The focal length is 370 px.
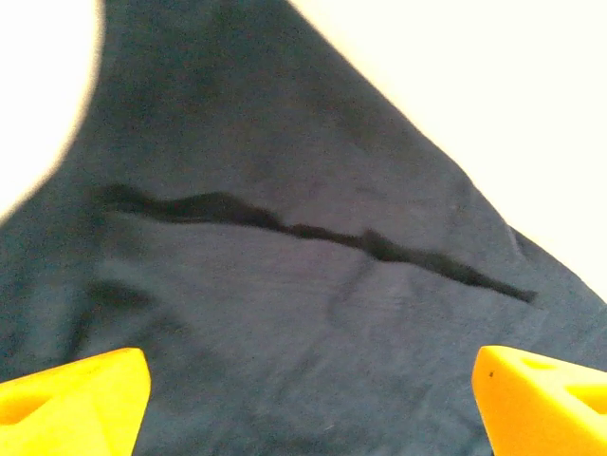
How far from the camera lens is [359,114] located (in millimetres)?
150

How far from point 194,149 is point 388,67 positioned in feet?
0.270

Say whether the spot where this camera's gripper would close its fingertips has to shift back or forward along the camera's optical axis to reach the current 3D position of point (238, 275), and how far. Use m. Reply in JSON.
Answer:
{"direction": "forward", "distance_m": 0.066}

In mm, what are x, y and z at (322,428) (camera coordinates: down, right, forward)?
(107, 10, 196)

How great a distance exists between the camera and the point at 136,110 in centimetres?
12.9

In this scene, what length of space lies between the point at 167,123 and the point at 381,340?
140 millimetres

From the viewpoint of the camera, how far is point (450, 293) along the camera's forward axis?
0.618ft

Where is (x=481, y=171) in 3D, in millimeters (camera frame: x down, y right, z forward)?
(-26, 82, 172)

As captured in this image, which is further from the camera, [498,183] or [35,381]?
[498,183]

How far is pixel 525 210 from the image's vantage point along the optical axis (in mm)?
185

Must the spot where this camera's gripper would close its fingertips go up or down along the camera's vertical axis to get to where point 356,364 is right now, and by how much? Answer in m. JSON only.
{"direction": "down", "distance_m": 0.034}

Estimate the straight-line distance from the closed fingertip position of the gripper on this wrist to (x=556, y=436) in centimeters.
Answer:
5.1

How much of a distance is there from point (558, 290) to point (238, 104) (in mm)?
197

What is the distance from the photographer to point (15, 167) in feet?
0.416

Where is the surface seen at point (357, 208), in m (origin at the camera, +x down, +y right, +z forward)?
(-0.008, 0.023, 0.163)

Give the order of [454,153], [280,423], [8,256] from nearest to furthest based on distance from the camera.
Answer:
[8,256] < [454,153] < [280,423]

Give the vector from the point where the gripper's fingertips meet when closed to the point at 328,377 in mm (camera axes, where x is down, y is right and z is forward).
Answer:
(40, 11, 93)

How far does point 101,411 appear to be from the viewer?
7.5 centimetres

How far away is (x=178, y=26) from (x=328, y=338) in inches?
5.66

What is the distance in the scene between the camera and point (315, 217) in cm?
15.9

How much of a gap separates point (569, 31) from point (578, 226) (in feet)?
0.317

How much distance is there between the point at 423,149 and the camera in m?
0.162

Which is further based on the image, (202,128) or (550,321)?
(550,321)

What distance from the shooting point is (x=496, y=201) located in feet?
0.589

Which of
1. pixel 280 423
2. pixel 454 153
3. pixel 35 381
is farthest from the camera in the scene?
pixel 280 423

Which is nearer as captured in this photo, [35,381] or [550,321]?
[35,381]

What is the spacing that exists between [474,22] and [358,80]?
0.056 m
